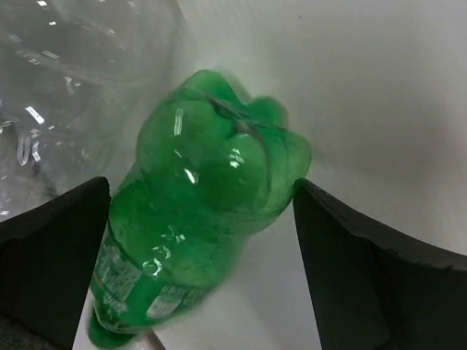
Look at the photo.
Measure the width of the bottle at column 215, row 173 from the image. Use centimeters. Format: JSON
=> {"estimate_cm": 5.9}
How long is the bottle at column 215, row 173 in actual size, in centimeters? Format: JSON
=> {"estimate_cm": 11.3}
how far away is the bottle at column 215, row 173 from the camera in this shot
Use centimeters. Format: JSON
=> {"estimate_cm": 11.8}
